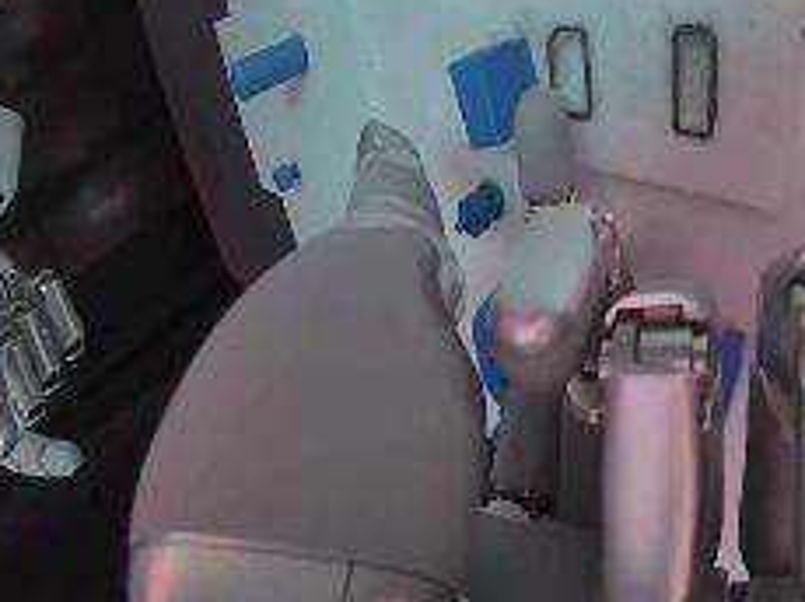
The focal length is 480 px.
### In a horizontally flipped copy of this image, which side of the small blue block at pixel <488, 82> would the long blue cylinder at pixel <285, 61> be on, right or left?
right

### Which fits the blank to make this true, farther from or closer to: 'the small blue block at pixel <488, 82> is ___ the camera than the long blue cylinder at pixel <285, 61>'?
closer to

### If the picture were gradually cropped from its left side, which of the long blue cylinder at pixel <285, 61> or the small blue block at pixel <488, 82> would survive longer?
the small blue block

